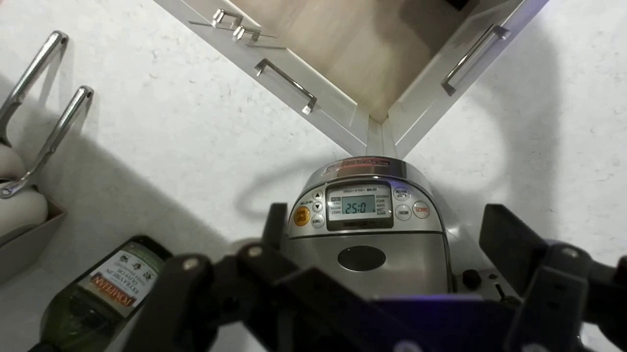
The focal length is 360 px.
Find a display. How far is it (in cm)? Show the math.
Location: (360, 203)
Edge pixels: (341, 205), (375, 203)
Apparent span = sqrt((375 - 341)**2 + (205 - 203)**2) = 34 px
Actual span ~ 4.2 cm
Depth = focal length * actual span / apparent span = 360 * 4.2 / 34 = 44.5 cm
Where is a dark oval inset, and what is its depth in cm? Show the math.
Location: (360, 258)
Edge pixels: (337, 258), (385, 258)
Apparent span = 385 - 337 = 48 px
Actual span ~ 5.9 cm
Depth = focal length * actual span / apparent span = 360 * 5.9 / 48 = 44.2 cm
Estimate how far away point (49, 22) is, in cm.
61.3
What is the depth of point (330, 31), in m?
1.430
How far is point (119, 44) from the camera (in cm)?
60.8
